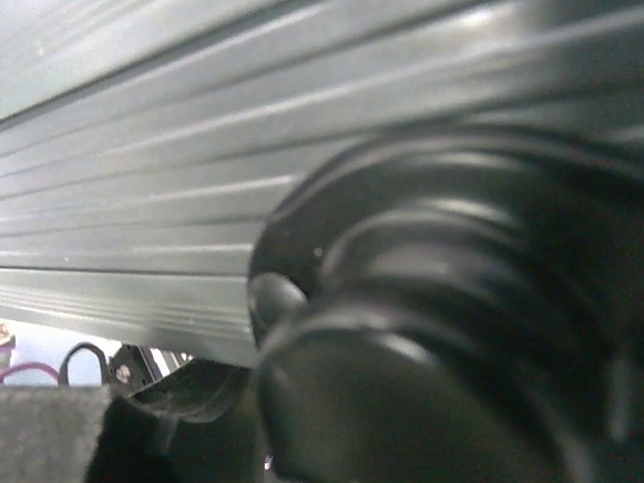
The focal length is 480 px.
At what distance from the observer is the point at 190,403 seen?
6.8cm

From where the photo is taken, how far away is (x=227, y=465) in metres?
0.071

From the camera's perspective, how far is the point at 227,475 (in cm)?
7.1

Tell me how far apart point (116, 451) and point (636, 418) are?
1.54 inches

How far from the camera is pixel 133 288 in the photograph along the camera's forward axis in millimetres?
101

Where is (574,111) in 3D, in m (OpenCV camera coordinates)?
(0.024, -0.012, 0.046)

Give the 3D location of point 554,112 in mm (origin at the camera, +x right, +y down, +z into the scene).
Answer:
(22, -12, 47)

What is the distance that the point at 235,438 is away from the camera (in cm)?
7.7

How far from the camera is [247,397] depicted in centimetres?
8.6

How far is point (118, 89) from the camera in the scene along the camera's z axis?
0.279ft

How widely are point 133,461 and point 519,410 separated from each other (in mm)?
33

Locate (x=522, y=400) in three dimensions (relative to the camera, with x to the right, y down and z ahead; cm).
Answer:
(1.4, 1.1, 3.4)

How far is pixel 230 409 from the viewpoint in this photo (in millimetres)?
72

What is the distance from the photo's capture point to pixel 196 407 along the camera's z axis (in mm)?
66
